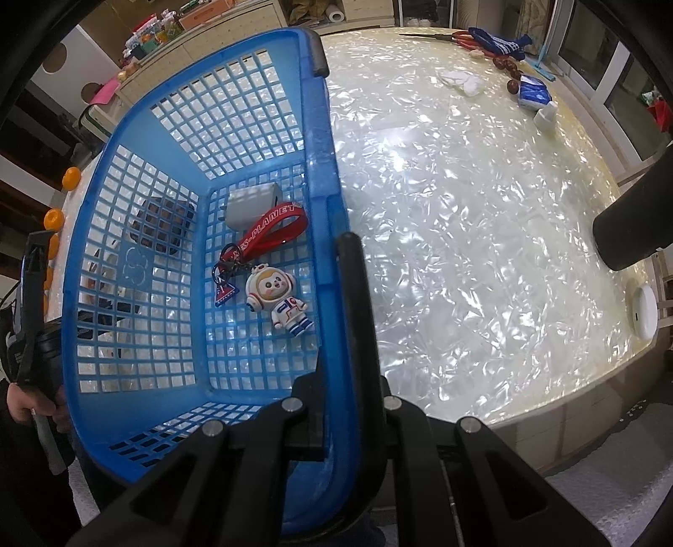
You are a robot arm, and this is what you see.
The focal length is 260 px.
distance camera pixel (417, 424)
Report lengths in meters. Leave out the unit.
0.064
i need the depth for pixel (193, 227)
Report lengths in meters. Leave out the unit.
0.237
Estimate the camera's range to pixel (257, 379). Report lengths in meters. Leave out the unit.
0.201
